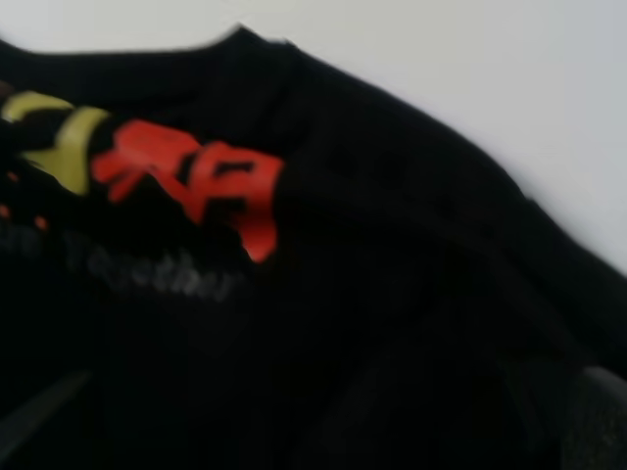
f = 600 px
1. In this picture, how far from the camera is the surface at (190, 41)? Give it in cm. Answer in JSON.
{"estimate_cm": 23.7}
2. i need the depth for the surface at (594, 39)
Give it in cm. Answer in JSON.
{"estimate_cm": 21.5}
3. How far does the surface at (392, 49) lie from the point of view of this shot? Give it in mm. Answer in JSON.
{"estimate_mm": 225}
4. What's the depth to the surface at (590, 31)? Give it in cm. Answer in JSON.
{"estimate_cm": 21.6}
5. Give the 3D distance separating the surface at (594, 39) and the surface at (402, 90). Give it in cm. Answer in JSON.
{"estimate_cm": 7.0}
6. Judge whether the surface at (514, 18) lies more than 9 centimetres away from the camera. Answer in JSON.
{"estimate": true}
